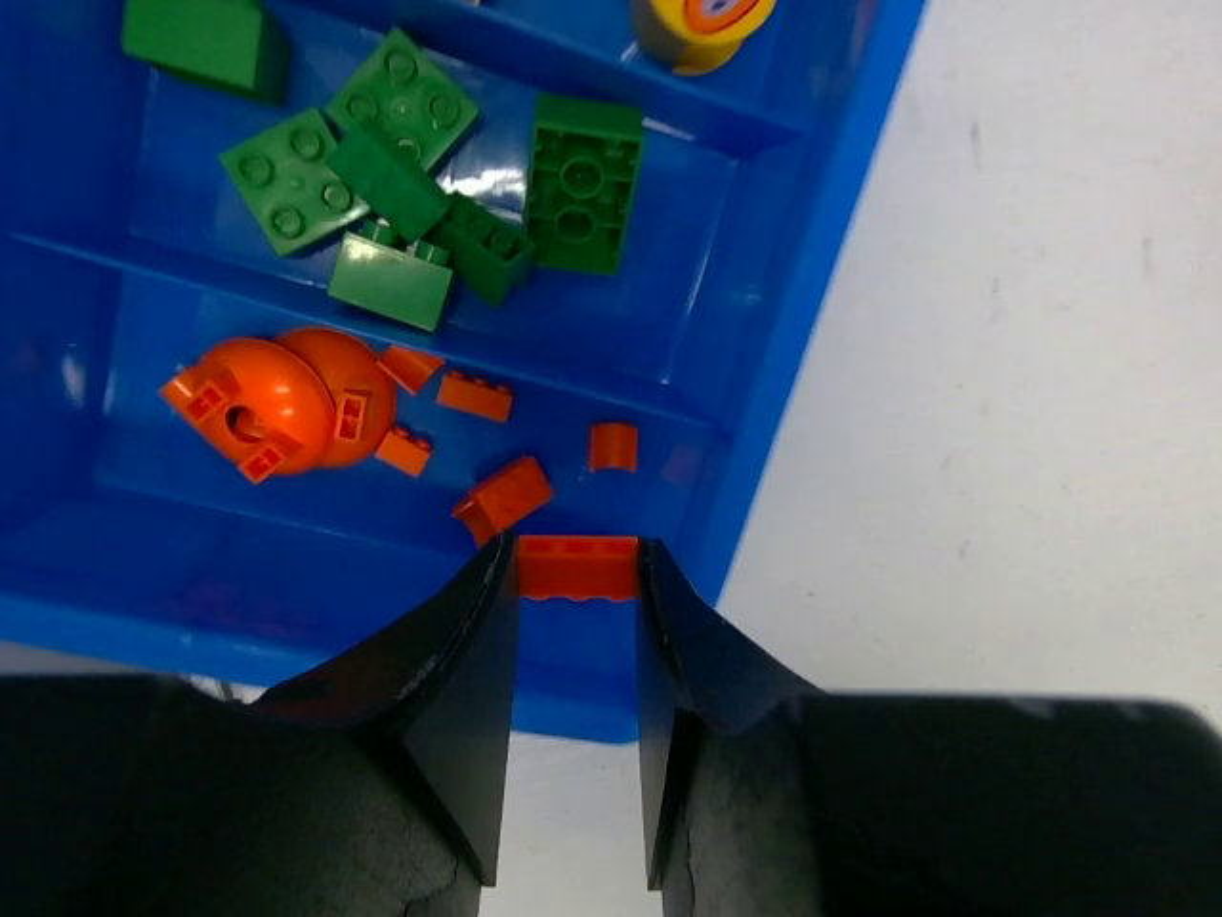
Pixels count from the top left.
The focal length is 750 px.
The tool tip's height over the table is 12 centimetres.
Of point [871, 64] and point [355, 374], point [355, 374] is lower.
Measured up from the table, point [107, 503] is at 2 centimetres.
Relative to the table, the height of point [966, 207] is 0 centimetres.
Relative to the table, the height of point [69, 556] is 6 centimetres.
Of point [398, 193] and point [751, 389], point [398, 193] is lower.
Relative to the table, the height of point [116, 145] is 2 centimetres.
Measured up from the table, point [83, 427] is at 2 centimetres.
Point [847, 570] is 0 centimetres above the table.
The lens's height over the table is 26 centimetres.
